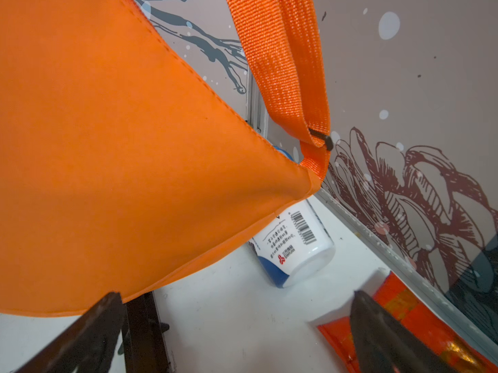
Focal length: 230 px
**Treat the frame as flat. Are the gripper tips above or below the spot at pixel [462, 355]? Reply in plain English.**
In the frame, the gripper tips are above the spot at pixel [462, 355].

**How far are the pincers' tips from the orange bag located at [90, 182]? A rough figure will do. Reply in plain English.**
Distance from the claw tips to the orange bag located at [90, 182] is estimated at 0.08 meters.

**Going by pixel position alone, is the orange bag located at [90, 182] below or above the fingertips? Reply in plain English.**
The orange bag located at [90, 182] appears above the fingertips in the photo.

